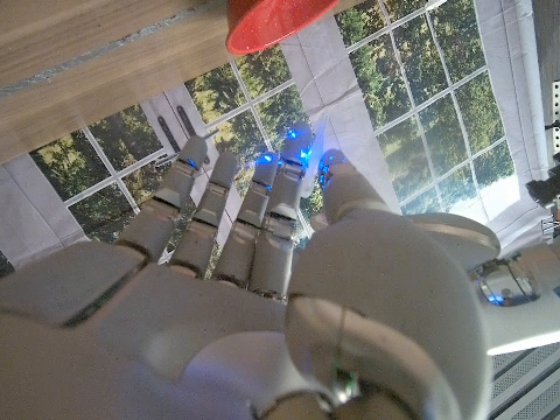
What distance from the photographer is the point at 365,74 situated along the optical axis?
2.176 feet

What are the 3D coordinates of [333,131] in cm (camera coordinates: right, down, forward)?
(13.0, -17.9, 66.0)

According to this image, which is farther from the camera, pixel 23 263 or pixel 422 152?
pixel 422 152

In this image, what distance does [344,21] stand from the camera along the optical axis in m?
0.632

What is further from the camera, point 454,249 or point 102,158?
point 102,158

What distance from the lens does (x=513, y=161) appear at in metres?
0.836

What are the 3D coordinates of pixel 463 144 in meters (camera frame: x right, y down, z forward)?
(0.518, -0.171, 0.775)

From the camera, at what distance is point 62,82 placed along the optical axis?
31.0 centimetres

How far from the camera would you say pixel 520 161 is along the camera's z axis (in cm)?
84.5

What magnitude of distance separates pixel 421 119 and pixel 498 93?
0.260 metres

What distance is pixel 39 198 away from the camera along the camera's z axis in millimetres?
506

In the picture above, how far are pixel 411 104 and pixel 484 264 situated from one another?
655 millimetres

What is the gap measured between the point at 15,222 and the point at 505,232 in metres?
1.305

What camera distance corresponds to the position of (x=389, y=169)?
0.719 m

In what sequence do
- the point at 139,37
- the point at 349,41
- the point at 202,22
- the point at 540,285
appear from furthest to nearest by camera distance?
the point at 349,41 → the point at 202,22 → the point at 139,37 → the point at 540,285

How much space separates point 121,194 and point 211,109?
0.851 feet

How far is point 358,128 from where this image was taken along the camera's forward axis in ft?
2.225

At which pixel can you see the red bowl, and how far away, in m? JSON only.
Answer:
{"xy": [280, 25], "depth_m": 0.352}
